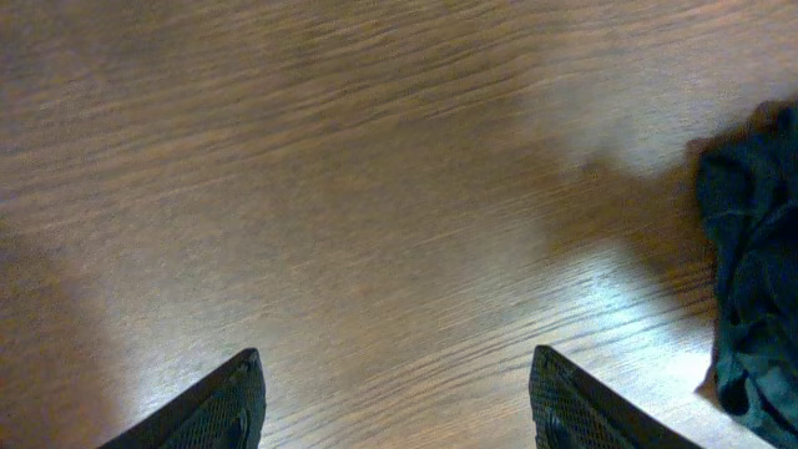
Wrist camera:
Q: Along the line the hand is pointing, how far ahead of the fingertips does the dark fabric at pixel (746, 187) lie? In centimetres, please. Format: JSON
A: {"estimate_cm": 14.3}
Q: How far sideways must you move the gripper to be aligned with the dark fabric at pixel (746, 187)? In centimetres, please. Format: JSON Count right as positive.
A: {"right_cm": 19.7}
